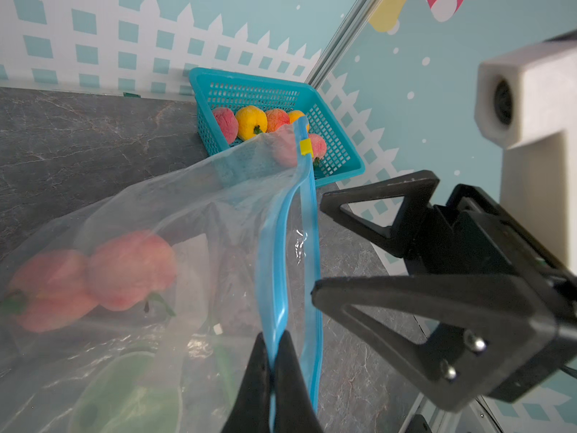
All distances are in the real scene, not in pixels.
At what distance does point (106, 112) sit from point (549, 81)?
522 mm

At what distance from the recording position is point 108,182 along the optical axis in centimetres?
34.6

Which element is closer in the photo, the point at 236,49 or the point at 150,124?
the point at 150,124

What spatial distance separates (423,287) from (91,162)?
0.440 meters

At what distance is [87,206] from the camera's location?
1.035 feet

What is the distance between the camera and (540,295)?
101 mm

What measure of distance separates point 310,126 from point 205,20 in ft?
1.083

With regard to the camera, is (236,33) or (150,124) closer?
(150,124)

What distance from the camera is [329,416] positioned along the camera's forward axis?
38.2cm

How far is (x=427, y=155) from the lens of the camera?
1.891 ft

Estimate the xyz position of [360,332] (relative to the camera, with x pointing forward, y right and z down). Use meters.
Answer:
(0.122, 0.035, 0.053)

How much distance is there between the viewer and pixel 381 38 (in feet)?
1.947

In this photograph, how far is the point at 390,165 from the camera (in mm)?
639

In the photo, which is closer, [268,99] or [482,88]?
[482,88]

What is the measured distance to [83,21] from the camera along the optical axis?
1.123 ft

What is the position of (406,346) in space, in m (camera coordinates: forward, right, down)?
(0.121, 0.056, 0.058)

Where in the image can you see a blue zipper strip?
(279, 231)

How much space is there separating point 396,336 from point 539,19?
59.2 cm
